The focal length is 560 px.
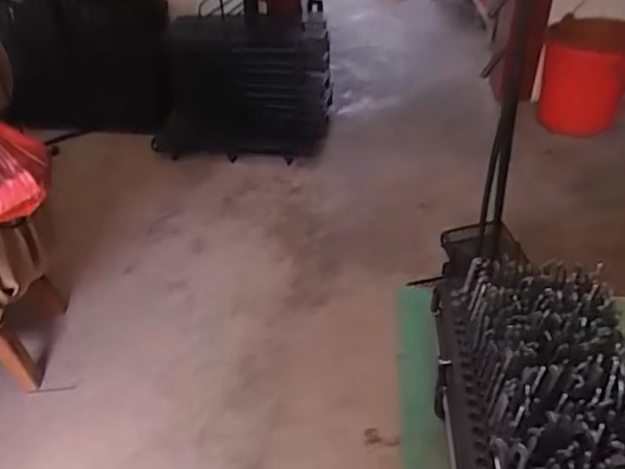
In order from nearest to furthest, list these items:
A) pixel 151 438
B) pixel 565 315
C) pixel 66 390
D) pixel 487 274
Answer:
1. pixel 565 315
2. pixel 487 274
3. pixel 151 438
4. pixel 66 390

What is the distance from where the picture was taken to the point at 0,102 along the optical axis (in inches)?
47.72

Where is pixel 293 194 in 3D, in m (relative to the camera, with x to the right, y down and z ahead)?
(-0.071, -0.145, 2.015)

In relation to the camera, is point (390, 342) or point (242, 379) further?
point (390, 342)

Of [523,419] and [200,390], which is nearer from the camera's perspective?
[523,419]

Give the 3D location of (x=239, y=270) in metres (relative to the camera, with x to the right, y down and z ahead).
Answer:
(-0.220, 0.107, 1.671)

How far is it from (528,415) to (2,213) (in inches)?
42.35

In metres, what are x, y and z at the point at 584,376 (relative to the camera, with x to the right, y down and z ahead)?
(0.185, 0.096, 0.380)

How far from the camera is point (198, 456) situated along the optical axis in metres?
1.208

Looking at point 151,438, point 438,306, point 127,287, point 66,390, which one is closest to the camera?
point 438,306

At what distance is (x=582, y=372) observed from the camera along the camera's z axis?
381 millimetres

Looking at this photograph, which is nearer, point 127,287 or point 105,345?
point 105,345

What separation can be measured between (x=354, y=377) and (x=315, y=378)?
0.093 meters

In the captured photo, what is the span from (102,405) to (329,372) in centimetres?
53.0

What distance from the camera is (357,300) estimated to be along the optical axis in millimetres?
1550

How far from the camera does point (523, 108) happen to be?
258.2 cm

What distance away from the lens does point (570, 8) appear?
230.1 centimetres

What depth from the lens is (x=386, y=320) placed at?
1.490 meters

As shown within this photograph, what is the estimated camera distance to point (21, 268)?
1285 millimetres

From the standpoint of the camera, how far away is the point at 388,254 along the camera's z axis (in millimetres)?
1554

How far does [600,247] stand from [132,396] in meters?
1.400

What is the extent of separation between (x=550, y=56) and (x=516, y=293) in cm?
218.9

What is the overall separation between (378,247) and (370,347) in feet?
1.006
